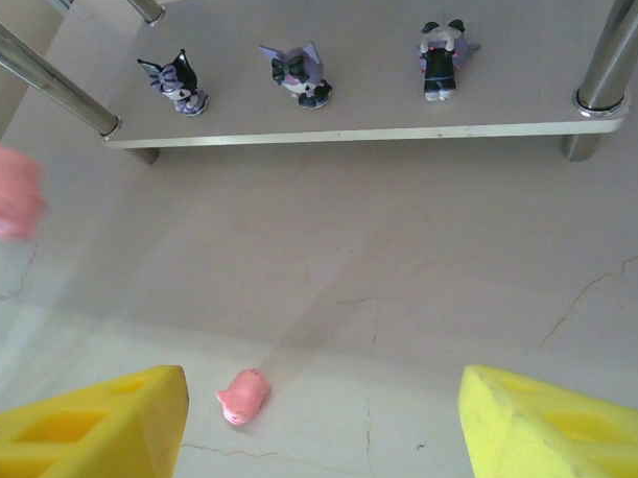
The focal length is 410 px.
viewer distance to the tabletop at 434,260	344 millimetres
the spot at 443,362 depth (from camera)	315 millimetres
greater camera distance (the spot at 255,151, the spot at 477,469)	the spot at 255,151
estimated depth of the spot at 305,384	346 millimetres
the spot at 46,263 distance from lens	512 millimetres
